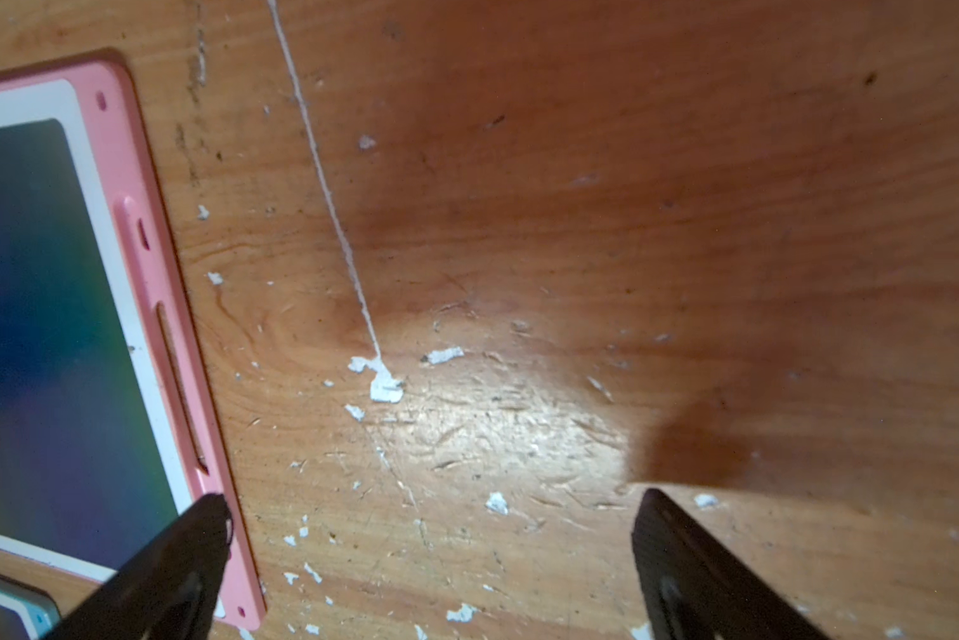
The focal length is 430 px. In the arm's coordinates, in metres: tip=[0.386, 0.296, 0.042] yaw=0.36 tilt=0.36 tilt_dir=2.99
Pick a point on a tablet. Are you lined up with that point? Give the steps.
Tablet: at (30, 427)
Going straight down, the gripper lands at: (466, 447)
Gap right in the image ~ -0.187 m
Gap up in the image ~ -0.033 m (measured parallel to the ground, though from here the point appears above the landing spot)
Image right, in the arm's axes = (cos(yaw), sin(yaw)) = (cos(0.36), sin(0.36)) = (0.936, 0.352)
Image up, in the arm's axes = (-sin(yaw), cos(yaw)) = (-0.352, 0.936)
Move = gap right * image right + gap up * image up = -0.187 * (0.936, 0.352) + (-0.033) * (-0.352, 0.936) = (-0.163, -0.097) m
Target = tip + move = (0.386, 0.296) + (-0.163, -0.097) = (0.223, 0.199) m
Distance to move = sqrt((-0.163)**2 + (-0.097)**2) = 0.190 m
Lined up (within 0.02 m)? 0.190 >= 0.02, so no
